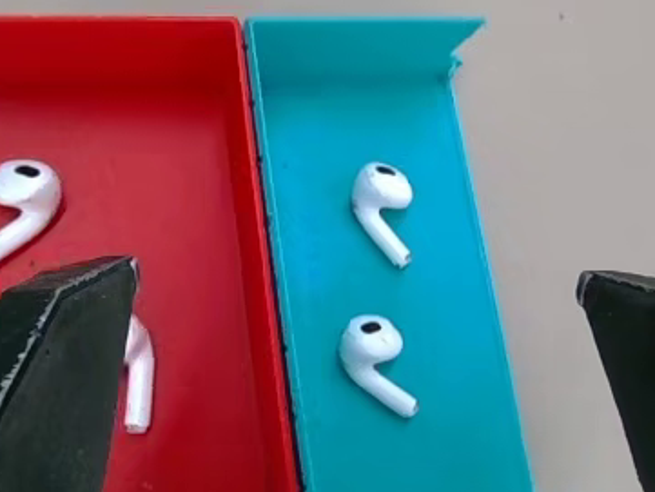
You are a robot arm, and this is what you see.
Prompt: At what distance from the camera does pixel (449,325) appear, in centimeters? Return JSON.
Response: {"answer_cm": 21.4}

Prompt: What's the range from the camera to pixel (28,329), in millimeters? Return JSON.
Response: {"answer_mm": 69}

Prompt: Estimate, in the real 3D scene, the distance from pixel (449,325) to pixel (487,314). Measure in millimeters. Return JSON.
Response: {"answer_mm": 13}

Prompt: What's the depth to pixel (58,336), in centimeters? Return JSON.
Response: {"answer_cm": 7.1}

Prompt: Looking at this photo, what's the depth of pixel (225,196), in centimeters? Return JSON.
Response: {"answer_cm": 20.8}

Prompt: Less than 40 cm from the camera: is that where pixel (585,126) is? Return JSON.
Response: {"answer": true}

